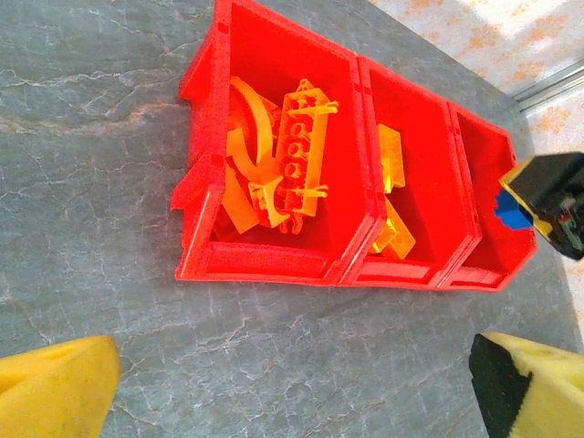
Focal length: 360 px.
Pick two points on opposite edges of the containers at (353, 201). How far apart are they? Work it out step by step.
Real size ≈ 18.2 cm
Edges: (350, 285), (359, 55)
Apparent size = sqrt((359 - 350)^2 + (285 - 55)^2) = 230 px
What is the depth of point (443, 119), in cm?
33.6
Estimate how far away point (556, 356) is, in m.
0.075
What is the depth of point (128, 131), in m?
0.248
